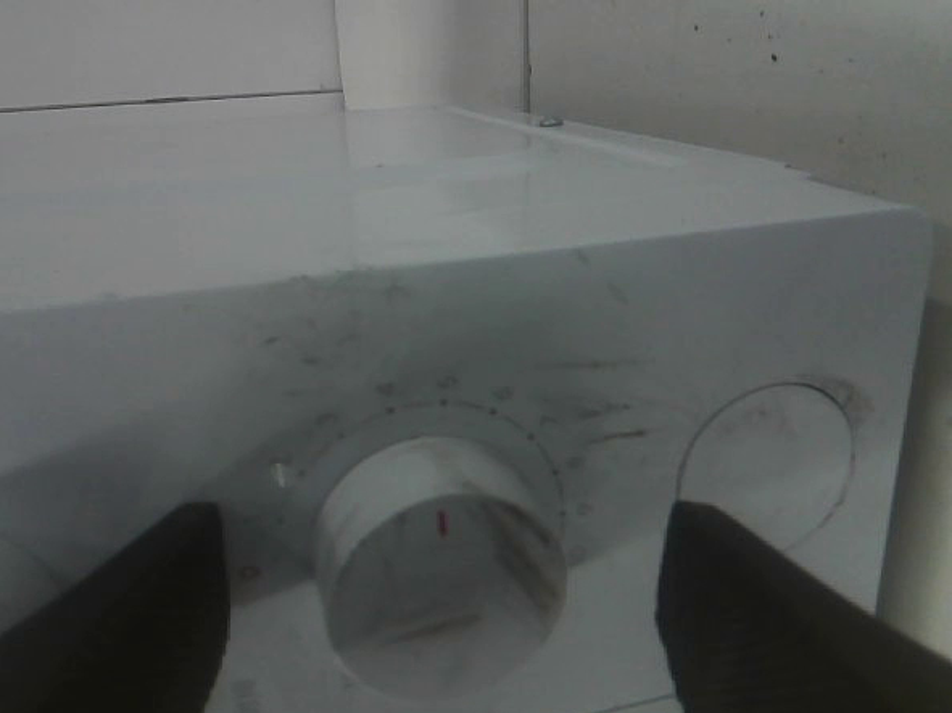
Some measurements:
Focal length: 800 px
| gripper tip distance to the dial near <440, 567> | 0.005 meters |
